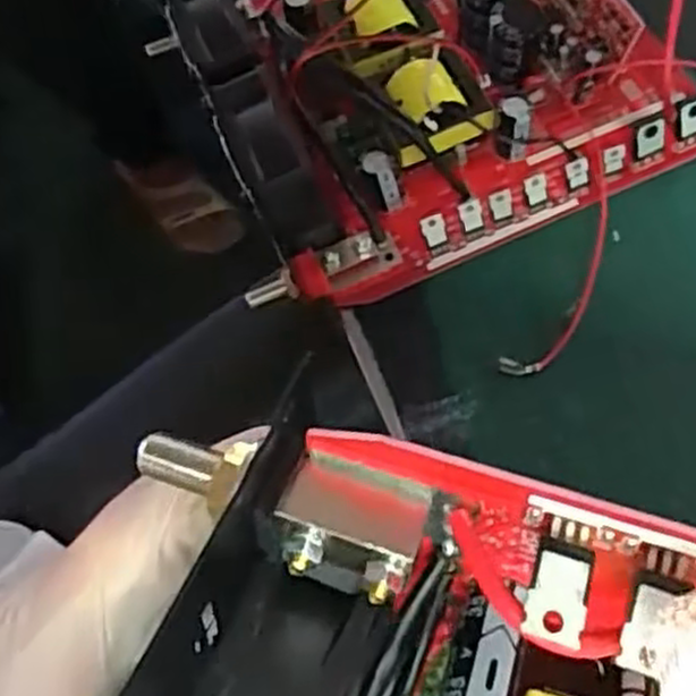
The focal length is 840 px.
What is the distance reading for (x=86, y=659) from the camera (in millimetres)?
202

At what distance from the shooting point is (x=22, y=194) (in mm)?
1250

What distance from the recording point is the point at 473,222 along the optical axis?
0.35 meters

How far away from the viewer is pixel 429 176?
1.218ft

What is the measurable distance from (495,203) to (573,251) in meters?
0.05

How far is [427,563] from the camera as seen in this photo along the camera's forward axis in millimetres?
178

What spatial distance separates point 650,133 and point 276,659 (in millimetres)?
271

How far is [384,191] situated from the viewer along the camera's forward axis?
350 mm

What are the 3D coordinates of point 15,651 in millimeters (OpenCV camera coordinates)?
(-75, 66, 216)

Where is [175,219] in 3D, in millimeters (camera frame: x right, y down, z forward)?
(-233, -182, 1160)

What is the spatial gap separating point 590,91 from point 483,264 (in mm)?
95

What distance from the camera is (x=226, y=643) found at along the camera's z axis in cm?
16.4

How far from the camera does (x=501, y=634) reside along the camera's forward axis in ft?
0.56

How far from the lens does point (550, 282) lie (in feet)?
1.25

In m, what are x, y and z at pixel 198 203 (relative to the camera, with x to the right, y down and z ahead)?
(-0.201, -0.203, 1.158)

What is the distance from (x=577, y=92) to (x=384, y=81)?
0.09 meters
